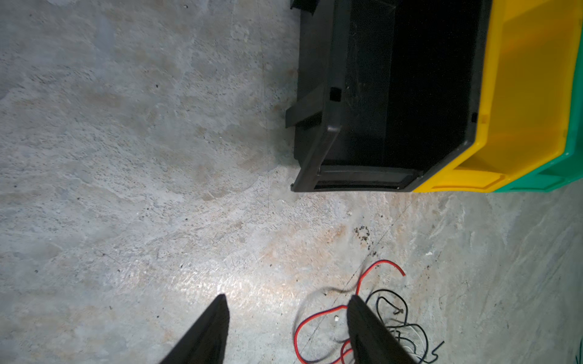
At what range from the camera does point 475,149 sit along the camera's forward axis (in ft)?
0.492

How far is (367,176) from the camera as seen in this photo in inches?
6.46

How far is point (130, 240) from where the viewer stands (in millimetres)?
154

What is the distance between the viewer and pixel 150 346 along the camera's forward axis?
0.547 feet

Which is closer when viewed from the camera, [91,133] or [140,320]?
[91,133]

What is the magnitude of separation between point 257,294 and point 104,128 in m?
0.173

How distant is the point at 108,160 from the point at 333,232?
195 millimetres

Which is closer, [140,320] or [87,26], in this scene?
[87,26]

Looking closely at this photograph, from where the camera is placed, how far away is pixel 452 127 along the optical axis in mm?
153

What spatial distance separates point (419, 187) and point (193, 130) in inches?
8.01

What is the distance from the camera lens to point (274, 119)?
0.586 ft

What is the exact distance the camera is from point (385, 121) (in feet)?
0.694

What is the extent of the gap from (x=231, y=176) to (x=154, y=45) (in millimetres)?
102

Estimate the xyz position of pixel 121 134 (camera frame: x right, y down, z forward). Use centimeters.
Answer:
(-11.8, -3.5, 14.6)

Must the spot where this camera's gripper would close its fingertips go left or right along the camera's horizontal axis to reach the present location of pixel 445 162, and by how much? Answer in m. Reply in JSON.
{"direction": "right", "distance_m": 0.125}

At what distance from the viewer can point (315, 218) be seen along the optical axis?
0.662ft

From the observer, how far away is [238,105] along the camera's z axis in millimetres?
168

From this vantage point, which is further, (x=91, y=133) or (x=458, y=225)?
(x=458, y=225)

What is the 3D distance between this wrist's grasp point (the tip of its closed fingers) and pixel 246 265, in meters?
0.099

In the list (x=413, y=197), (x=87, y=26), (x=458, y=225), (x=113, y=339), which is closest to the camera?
(x=87, y=26)

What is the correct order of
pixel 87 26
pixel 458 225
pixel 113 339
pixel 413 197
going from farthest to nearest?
pixel 458 225 → pixel 413 197 → pixel 113 339 → pixel 87 26

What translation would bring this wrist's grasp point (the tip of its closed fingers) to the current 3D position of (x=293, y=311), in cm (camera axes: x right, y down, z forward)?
(0.7, 6.6, 11.1)

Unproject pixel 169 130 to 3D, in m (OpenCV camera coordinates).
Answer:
(-0.089, -0.040, 0.155)

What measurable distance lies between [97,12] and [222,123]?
9.9 centimetres

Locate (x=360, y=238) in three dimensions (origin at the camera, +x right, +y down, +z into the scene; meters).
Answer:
(0.080, 0.052, 0.221)

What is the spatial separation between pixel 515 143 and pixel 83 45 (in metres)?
0.378

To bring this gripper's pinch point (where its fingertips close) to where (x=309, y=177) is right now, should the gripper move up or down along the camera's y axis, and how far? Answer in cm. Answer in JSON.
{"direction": "up", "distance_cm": 5.8}
